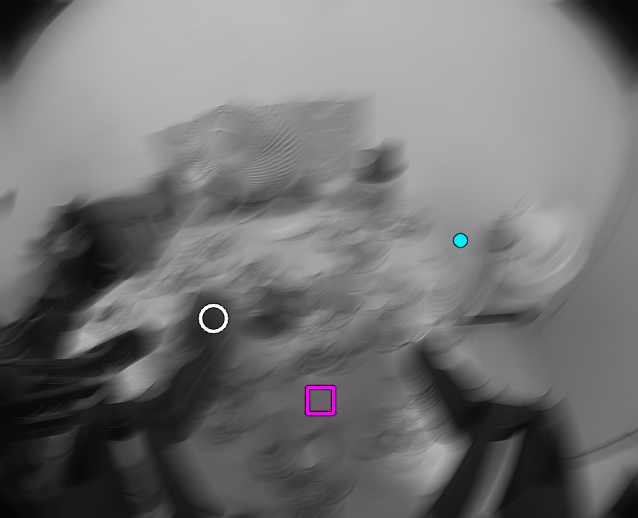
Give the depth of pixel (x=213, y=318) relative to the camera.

38.9 centimetres

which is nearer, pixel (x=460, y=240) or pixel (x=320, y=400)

pixel (x=320, y=400)

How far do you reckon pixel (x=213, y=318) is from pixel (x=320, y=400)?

23.8 centimetres

